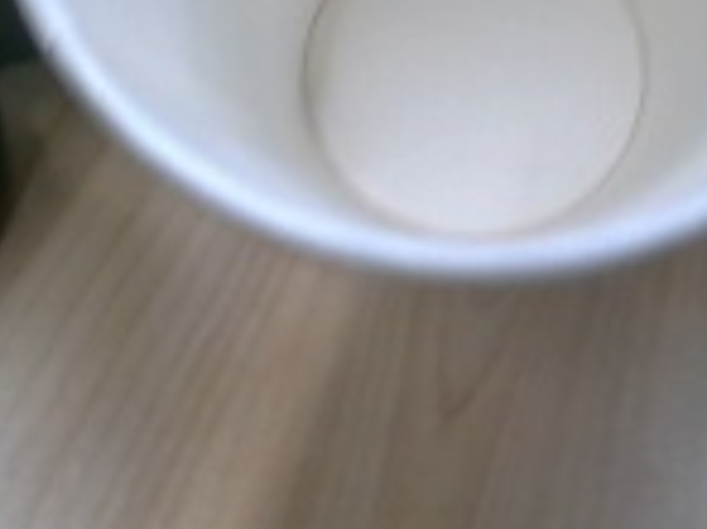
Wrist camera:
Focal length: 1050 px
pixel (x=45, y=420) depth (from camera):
21.8 cm
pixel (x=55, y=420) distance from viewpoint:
21.9 cm
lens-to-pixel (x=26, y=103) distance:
25.9 cm
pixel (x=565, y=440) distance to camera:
23.9 cm
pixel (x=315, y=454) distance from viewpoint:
22.6 cm
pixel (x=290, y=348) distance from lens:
23.8 cm
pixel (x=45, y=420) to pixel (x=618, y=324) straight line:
13.7 cm
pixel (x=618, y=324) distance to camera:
25.9 cm
